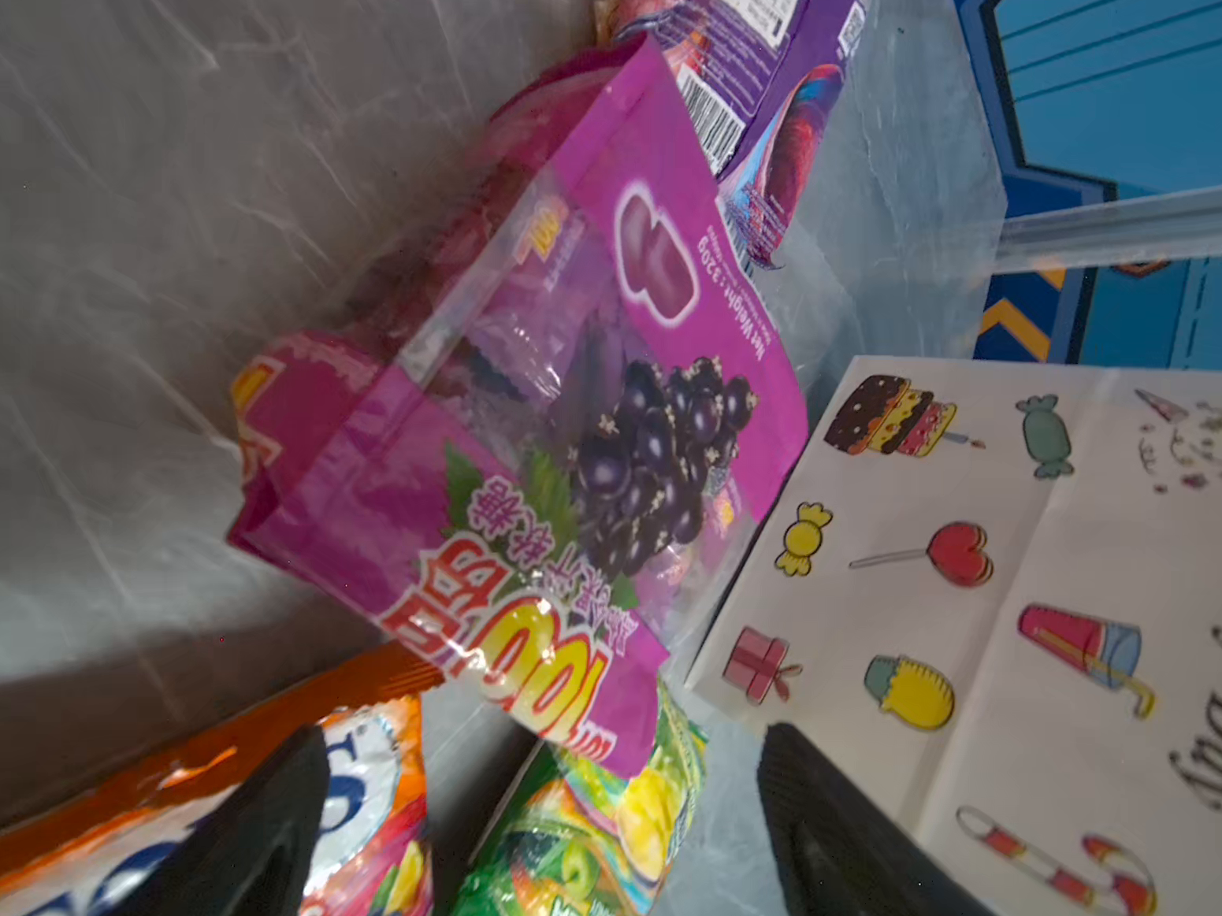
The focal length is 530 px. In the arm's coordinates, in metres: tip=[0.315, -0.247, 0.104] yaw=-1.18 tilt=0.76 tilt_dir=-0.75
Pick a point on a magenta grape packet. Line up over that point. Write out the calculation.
Magenta grape packet: at (547, 402)
Spot straight below the gripper: (488, 714)
Offset right in the image ~ 0.017 m
Offset up in the image ~ 0.058 m
Image right, in the arm's axes = (cos(yaw), sin(yaw)) = (cos(-1.18), sin(-1.18)) = (0.381, -0.925)
Image up, in the arm's axes = (-sin(yaw), cos(yaw)) = (0.925, 0.381)
Move = offset right * image right + offset up * image up = 0.017 * (0.381, -0.925) + 0.058 * (0.925, 0.381) = (0.060, 0.006) m
Goal = tip + move = (0.315, -0.247) + (0.060, 0.006) = (0.375, -0.241) m
Length of the move = sqrt(0.060**2 + 0.006**2) = 0.060 m
Lined up already (within 0.02 m)? 0.060 >= 0.02, so no
